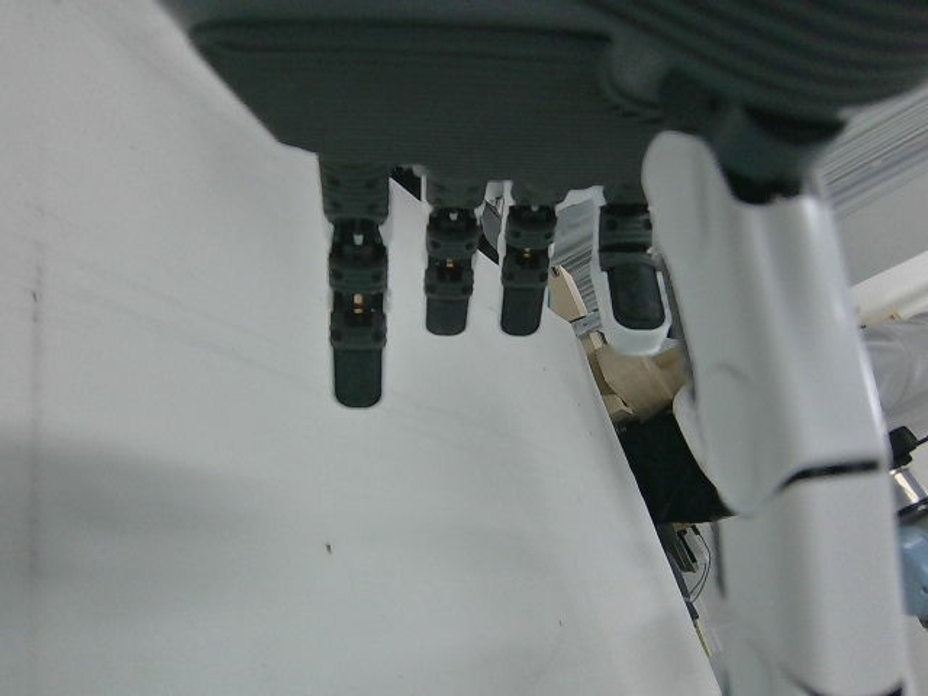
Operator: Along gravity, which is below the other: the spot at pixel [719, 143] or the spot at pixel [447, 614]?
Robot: The spot at pixel [447, 614]
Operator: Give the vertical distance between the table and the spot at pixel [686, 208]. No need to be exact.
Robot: 12 inches
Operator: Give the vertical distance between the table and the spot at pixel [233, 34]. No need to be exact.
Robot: 11 inches
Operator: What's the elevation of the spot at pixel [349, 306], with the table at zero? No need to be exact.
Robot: 9 inches
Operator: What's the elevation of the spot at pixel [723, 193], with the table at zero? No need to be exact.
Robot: 12 inches
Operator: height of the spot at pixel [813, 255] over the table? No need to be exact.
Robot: 13 inches
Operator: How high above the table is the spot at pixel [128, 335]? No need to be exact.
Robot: 0 inches
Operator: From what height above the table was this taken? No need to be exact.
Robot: 12 inches
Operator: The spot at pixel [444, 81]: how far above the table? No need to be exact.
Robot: 11 inches
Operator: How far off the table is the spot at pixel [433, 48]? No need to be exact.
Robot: 12 inches
